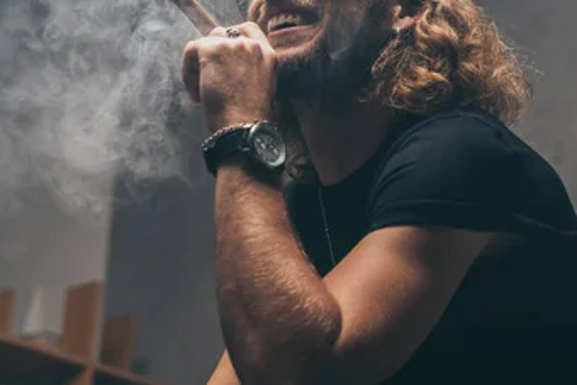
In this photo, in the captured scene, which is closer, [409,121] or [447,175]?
[447,175]

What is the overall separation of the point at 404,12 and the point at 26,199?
2292 millimetres

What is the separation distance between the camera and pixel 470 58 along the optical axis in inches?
61.8

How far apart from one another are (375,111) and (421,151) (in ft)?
1.14

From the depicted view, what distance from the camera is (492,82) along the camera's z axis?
1.54 metres

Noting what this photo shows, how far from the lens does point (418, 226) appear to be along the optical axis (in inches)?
43.8

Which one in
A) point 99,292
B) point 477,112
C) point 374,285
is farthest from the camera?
point 99,292

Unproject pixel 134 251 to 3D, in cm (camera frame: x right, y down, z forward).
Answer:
(-46, 18, 345)

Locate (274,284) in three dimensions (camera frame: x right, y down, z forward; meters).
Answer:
(-0.01, 0.09, 1.08)

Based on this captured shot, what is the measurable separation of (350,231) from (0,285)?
2.47 meters

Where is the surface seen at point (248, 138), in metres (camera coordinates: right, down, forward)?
(-0.04, -0.06, 1.22)

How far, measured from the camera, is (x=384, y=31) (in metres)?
1.64

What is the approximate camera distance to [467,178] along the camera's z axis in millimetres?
1156

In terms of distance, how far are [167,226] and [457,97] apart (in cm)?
197

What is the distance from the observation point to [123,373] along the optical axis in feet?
9.83

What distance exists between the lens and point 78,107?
3453 millimetres

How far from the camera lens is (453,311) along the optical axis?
1197 millimetres

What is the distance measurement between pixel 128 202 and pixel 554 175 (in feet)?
7.90

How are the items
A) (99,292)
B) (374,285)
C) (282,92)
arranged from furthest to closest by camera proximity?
1. (99,292)
2. (282,92)
3. (374,285)

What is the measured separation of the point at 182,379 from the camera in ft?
10.5

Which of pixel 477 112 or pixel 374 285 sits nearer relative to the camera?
pixel 374 285

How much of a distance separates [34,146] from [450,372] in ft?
8.84
